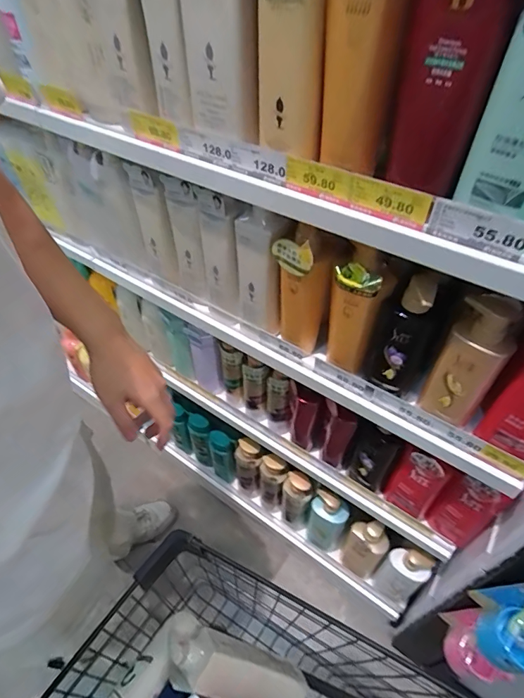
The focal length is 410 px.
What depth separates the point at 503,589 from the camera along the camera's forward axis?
56.5 centimetres

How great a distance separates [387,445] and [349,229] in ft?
1.341

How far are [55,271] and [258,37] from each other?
0.325 meters

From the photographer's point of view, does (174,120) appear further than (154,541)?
No

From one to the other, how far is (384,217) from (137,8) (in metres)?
0.387

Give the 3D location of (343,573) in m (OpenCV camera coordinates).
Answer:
(0.209, 0.577, 1.052)

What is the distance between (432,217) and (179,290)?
0.505m

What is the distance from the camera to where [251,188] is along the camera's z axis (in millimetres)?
519

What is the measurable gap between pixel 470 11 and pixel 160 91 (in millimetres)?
377

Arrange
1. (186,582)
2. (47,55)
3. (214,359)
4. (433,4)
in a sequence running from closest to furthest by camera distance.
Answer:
(433,4), (47,55), (214,359), (186,582)

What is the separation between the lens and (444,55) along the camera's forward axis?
33.1cm

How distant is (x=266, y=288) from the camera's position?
648 mm

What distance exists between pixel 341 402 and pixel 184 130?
0.460 m

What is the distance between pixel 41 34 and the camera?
1.985 feet

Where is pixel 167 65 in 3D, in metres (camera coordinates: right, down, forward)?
(-0.116, -0.350, 0.505)

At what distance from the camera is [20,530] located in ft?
1.110

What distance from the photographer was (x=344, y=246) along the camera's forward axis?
581 mm

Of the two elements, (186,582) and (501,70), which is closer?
(501,70)

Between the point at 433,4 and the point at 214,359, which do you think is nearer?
the point at 433,4

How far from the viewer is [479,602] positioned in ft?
2.096

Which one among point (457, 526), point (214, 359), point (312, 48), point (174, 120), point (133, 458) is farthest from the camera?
point (133, 458)

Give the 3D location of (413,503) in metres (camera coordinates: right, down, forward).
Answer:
(0.283, 0.289, 0.763)

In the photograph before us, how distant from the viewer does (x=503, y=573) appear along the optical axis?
0.569 metres
